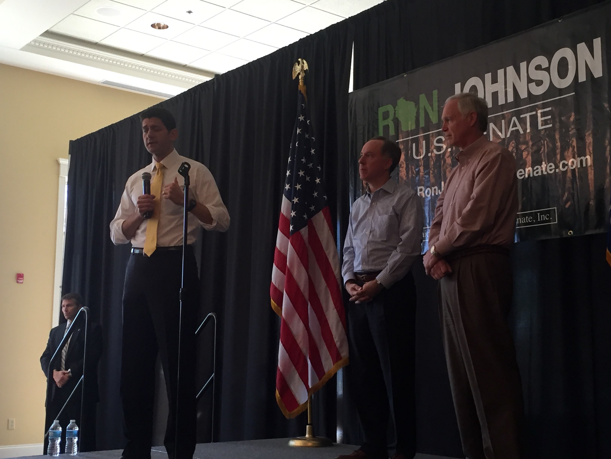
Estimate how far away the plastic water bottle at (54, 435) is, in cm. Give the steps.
Endpoints: (56, 418), (52, 456)
True span ≈ 30.2 cm
Apparent span = √((56 - 52)² + (456 - 418)²) = 38 px
Focal length ≈ 660 px
Distance from the camera = focal length · true span / apparent span = 660 · 30.2 / 38 = 524.5 cm
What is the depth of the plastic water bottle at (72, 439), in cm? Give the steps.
Endpoints: (73, 419), (71, 455)
True span ≈ 30.9 cm
Apparent span = √((73 - 71)² + (455 - 419)²) = 36 px
Distance from the camera = focal length · true span / apparent span = 660 · 30.9 / 36 = 566.5 cm
